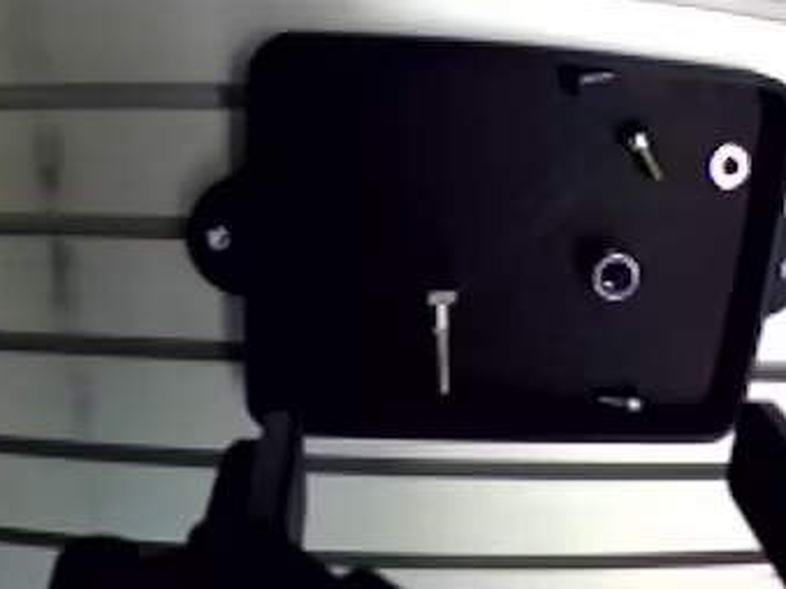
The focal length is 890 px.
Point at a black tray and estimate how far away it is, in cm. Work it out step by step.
Position in the image: (386, 163)
Edges: (487, 440), (502, 44)
Span in pixels = sqrt((502 - 487)^2 + (440 - 44)^2) = 396 px
Actual span: about 15.1 cm
Depth = focal length * actual span / span in pixels = 890 * 15.1 / 396 = 33.9 cm
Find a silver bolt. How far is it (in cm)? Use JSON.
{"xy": [444, 342], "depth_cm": 33.0}
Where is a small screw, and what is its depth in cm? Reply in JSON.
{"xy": [638, 147], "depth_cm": 30.5}
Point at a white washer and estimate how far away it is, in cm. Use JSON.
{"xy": [726, 165], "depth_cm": 31.5}
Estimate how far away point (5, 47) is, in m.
0.297
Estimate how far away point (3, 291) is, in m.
0.336
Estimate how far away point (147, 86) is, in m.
0.310
